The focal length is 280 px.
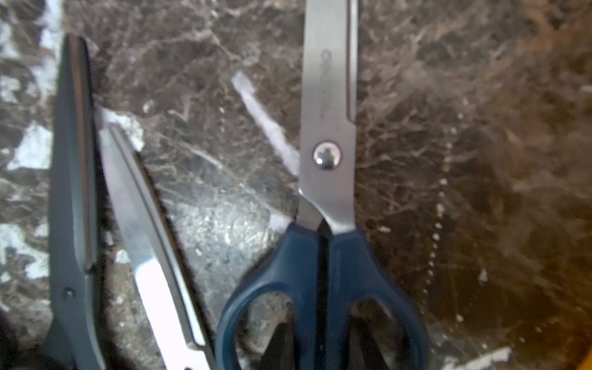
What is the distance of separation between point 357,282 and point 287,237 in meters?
0.02

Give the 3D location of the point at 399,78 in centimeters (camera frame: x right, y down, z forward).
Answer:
(2.7, -2.6, 7.1)

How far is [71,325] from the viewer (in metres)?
0.11

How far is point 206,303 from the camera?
10.3cm

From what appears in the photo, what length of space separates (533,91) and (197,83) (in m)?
0.09

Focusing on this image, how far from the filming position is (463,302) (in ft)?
0.28

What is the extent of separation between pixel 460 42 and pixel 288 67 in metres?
0.04

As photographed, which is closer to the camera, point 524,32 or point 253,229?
point 524,32

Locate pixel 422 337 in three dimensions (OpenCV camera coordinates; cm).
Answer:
(4.0, 4.4, 8.6)

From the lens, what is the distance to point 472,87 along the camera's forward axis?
0.224 feet

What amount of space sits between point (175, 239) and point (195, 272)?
1.3cm

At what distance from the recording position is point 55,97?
89 millimetres

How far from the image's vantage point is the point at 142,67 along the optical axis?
0.08 m

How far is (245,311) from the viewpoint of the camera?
0.10 m

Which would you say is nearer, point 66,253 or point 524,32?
point 524,32

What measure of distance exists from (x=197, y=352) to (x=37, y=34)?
0.10m

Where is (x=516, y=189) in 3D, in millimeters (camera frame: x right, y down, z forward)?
(61, 1, 74)

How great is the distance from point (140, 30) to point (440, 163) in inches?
3.49

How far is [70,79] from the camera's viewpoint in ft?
0.27

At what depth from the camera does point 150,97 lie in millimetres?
84

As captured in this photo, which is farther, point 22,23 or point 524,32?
point 22,23
